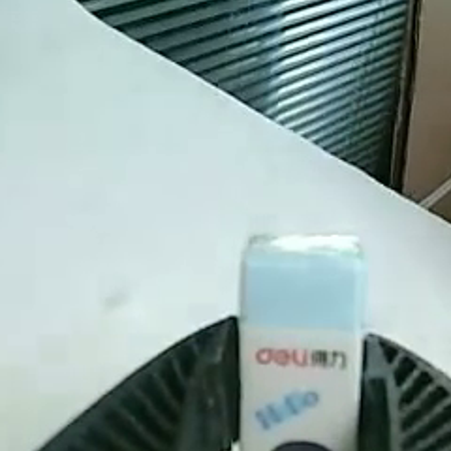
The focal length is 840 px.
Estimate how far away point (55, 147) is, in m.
0.548
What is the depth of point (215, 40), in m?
1.053
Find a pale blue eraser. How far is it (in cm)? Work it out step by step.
Position in the image: (301, 421)
Edge pixels: (239, 449), (356, 450)
Size in pixels = √((356 − 239)² + (450 − 449)²) = 117 px
Actual size ≈ 1.8 cm
Distance = focal length × actual size ÷ size in pixels = 840 × 1.8 ÷ 117 = 12.9 cm
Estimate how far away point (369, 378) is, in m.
0.127
